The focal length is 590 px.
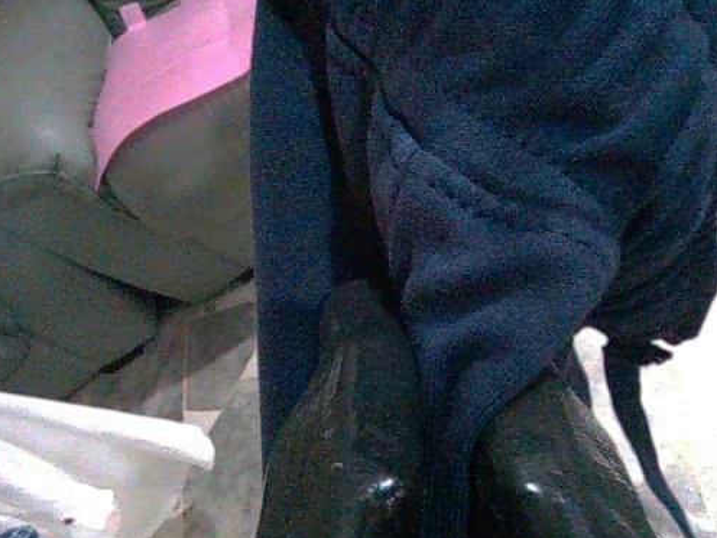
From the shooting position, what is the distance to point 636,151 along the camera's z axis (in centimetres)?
7.1

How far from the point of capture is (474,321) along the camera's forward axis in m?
0.067

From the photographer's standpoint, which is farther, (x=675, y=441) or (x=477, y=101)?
(x=675, y=441)

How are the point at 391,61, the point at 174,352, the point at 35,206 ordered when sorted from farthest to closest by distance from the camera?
1. the point at 174,352
2. the point at 35,206
3. the point at 391,61

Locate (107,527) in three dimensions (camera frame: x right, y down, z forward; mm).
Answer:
(-341, 351, 801)

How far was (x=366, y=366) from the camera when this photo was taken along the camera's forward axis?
0.067 metres

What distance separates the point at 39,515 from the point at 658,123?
0.848 meters

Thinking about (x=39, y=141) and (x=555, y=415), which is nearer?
(x=555, y=415)

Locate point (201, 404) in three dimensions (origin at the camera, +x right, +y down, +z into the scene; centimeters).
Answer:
(-29.9, 25.8, 112.5)

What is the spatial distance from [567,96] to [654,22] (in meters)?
0.013

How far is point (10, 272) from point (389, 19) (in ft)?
3.462

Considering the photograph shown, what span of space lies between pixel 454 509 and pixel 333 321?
0.100ft

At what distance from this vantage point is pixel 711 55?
78 mm

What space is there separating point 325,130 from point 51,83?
0.986 meters

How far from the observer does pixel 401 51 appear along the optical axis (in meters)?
0.082

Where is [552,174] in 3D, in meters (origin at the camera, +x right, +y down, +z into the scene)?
(0.024, -0.011, 0.070)

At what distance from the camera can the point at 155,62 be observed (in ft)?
3.033

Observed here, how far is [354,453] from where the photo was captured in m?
0.057

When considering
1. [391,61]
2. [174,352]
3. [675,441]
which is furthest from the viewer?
[174,352]

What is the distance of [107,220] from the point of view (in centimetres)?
93.0

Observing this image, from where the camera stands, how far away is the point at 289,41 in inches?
4.55

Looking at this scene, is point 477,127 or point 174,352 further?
point 174,352

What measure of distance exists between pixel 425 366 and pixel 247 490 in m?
1.000
